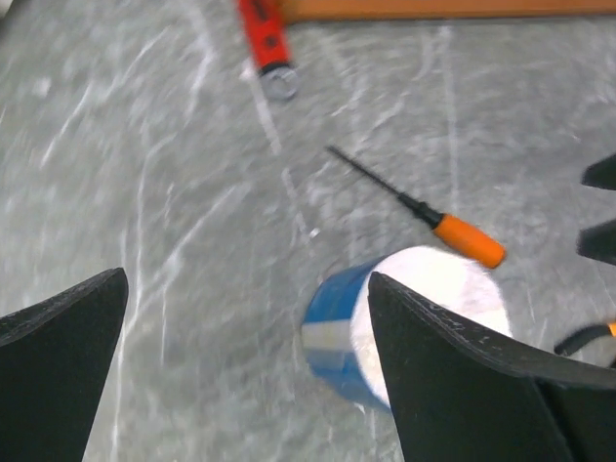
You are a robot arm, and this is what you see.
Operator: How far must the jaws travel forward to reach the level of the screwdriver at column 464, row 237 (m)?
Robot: 0.151 meters
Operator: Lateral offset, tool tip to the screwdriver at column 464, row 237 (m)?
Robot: right 0.183 meters
